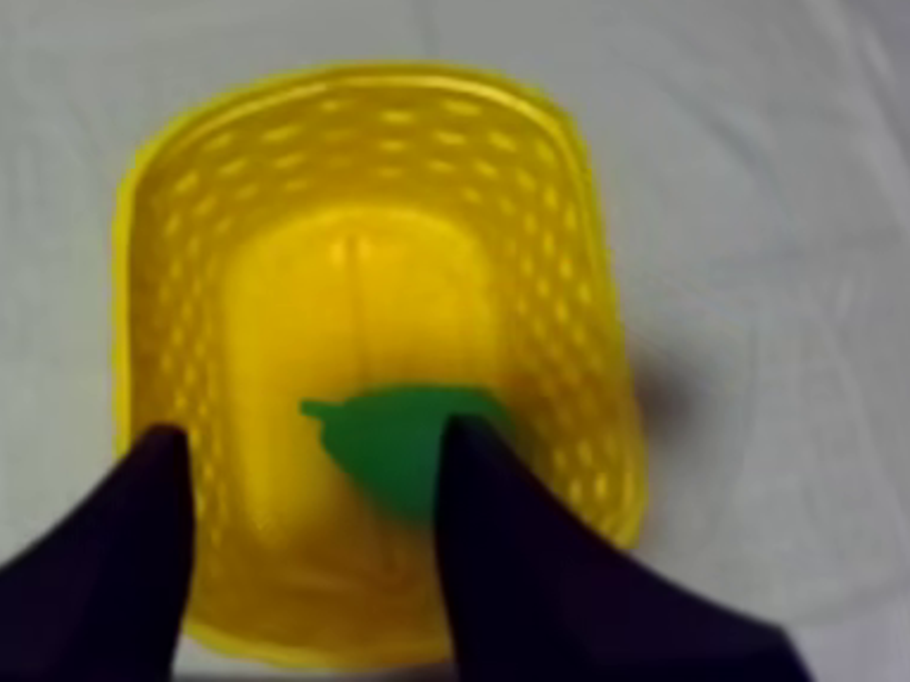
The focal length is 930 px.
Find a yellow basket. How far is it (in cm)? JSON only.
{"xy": [362, 253], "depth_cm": 43.5}
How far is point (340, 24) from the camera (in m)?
0.48
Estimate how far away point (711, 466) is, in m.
0.39
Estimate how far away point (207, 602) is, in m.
0.31
